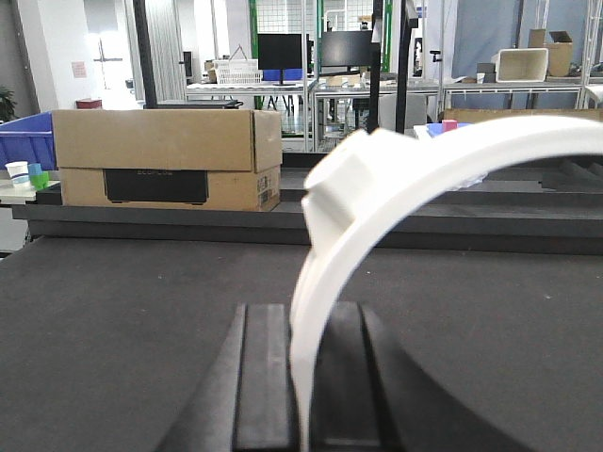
The camera is separated from pixel (x=181, y=152) by 99 centimetres.
The blue bin seen at (x=24, y=146) lies at roughly 166 centimetres from the camera.
Comparing pixel (x=20, y=134) and pixel (x=437, y=235), the more distant object is pixel (x=20, y=134).
The camera is separated from pixel (x=213, y=205) by 102 centimetres.
The brown cardboard box seen at (x=159, y=142) has a depth from the camera of 99 centimetres.
